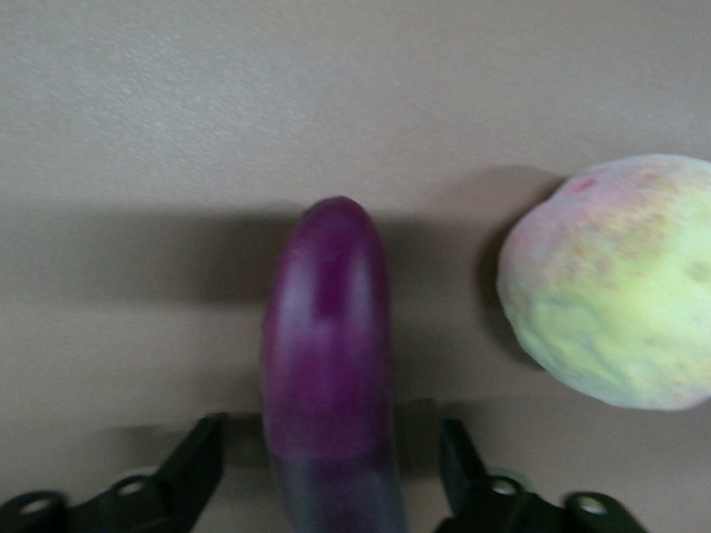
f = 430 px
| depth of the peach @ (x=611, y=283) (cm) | 10.9 |
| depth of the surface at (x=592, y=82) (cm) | 15.7 |
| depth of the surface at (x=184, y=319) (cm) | 14.1 |
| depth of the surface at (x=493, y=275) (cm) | 16.4 |
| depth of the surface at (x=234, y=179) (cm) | 13.5 |
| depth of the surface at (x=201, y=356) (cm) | 14.4 |
